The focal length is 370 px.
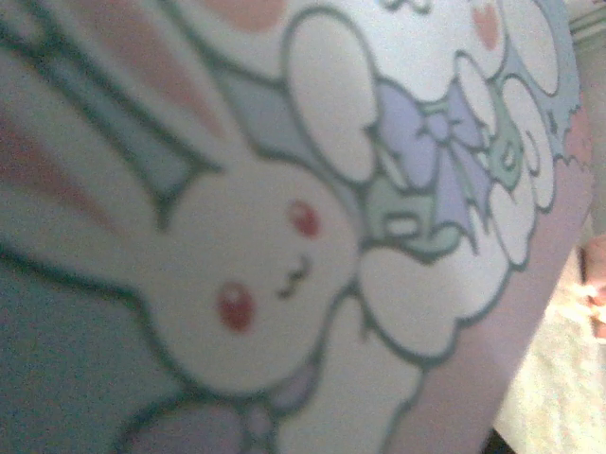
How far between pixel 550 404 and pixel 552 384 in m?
0.015

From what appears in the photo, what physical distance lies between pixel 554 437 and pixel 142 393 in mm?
344

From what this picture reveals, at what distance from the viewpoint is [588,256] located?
0.402 m

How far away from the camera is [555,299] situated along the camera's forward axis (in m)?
0.322

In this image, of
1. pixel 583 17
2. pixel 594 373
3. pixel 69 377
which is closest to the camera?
pixel 69 377

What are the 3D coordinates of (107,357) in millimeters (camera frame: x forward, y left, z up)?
(31, 16, -11)

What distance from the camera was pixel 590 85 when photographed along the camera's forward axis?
56.2 cm

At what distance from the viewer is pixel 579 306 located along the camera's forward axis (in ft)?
1.229

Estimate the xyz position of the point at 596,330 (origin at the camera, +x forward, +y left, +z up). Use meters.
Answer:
(0.402, -0.325, -0.113)

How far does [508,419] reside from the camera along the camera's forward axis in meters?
0.222

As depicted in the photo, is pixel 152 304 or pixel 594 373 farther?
pixel 594 373

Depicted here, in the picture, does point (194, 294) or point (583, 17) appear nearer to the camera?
point (194, 294)

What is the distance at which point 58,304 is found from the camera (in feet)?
0.100

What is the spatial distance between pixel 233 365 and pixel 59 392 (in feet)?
0.047

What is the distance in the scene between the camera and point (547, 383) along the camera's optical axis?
0.911 ft

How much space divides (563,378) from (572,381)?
0.026 meters

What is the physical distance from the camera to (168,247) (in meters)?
0.035
